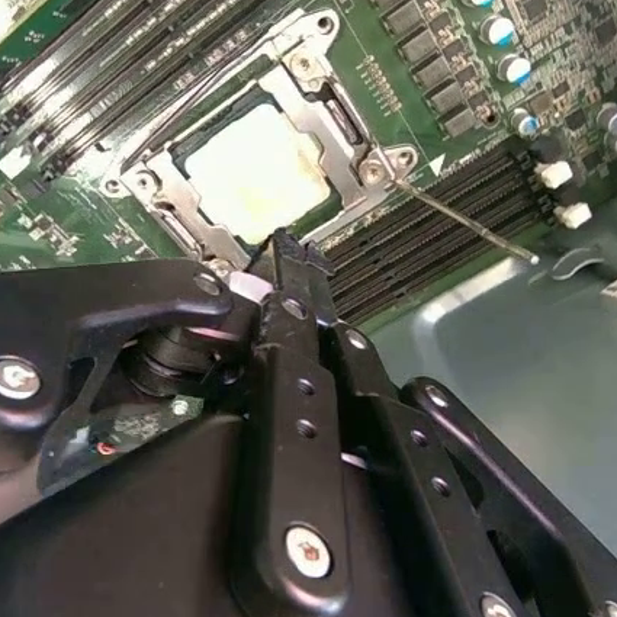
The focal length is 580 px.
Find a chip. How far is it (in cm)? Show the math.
Location: (404, 19)
Edge pixels: (389, 30), (419, 10)
Size in pixels = √((419 − 389)² + (30 − 10)²) = 36 px
Actual size ≈ 1.1 cm
Distance = focal length × actual size ÷ size in pixels = 580 × 1.1 ÷ 36 = 17.7 cm
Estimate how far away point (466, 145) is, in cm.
21.0
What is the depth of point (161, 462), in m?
0.073
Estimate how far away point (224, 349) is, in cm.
11.1
